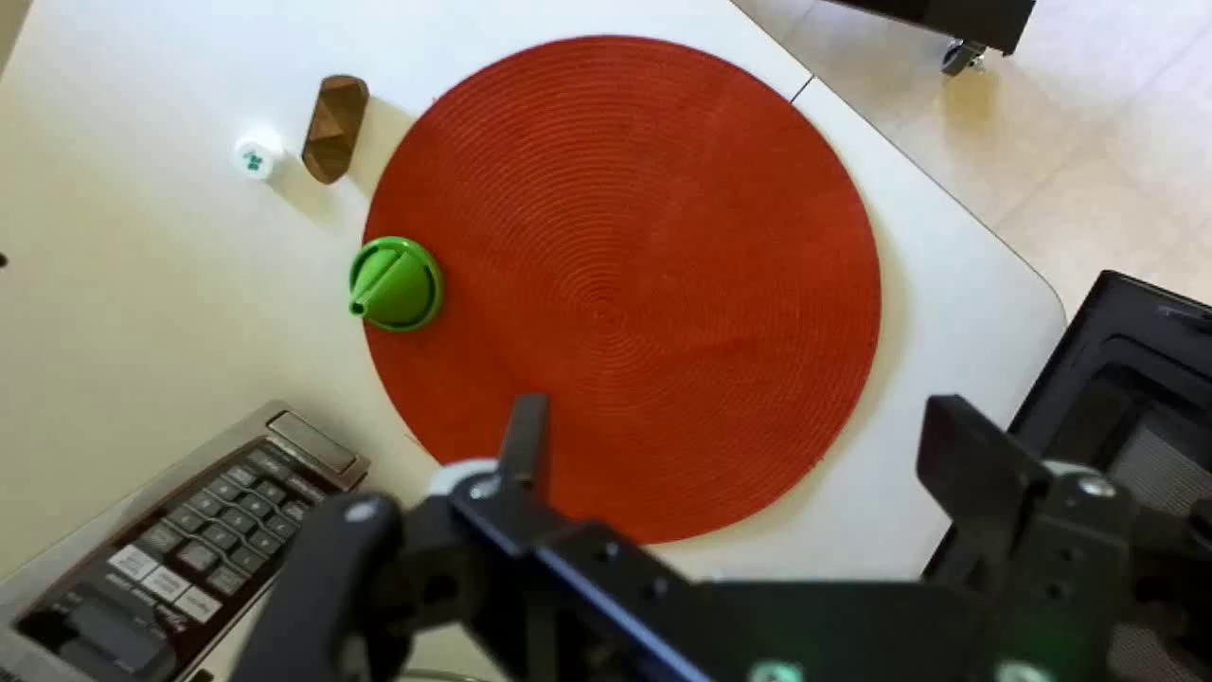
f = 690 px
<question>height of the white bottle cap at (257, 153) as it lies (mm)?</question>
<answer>17 mm</answer>
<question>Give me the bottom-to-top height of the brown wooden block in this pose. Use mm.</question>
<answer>24 mm</answer>
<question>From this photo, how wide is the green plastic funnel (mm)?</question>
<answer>62 mm</answer>
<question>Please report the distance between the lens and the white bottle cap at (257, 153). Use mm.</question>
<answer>479 mm</answer>
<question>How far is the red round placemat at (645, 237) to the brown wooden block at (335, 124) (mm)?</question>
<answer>218 mm</answer>
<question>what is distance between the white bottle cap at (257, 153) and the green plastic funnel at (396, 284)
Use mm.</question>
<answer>135 mm</answer>
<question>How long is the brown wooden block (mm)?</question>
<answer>73 mm</answer>
